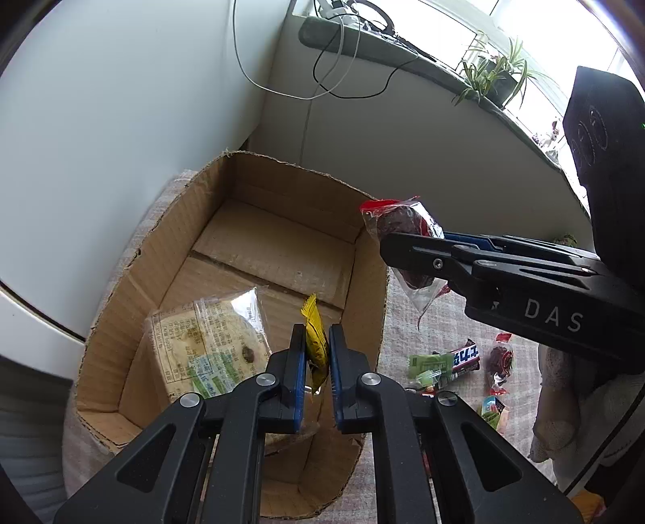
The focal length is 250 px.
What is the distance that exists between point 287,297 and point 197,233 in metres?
0.10

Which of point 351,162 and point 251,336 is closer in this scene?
point 251,336

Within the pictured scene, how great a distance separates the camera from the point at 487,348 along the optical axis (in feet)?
0.85

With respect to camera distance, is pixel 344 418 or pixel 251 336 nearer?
pixel 344 418

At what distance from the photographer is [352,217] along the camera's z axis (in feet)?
0.81

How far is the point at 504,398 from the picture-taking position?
0.752ft

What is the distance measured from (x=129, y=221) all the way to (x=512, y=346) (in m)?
0.53

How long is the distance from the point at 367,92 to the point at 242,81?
285 mm

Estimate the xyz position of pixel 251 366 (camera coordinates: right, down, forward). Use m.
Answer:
(-0.042, 0.062, 0.146)

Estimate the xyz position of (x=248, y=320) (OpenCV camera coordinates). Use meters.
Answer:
(-0.046, 0.034, 0.158)

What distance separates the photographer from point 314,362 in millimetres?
107

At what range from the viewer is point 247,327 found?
0.15m

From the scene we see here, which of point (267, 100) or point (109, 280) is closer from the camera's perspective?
point (109, 280)

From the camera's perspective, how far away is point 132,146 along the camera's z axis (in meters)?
0.16

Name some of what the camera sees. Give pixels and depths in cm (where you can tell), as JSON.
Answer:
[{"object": "small red packet", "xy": [500, 362], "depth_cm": 22.7}, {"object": "clear-wrapped pale cake", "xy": [210, 346]}, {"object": "open cardboard box", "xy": [365, 257], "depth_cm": 23.2}, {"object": "small yellow snack packet", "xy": [315, 336], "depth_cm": 10.4}, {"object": "green packet", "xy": [430, 362], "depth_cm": 21.1}, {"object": "plant", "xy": [496, 81]}]

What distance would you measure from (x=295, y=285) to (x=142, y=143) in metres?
0.21

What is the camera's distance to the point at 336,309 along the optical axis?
0.738 feet

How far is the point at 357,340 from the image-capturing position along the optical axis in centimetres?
17.9
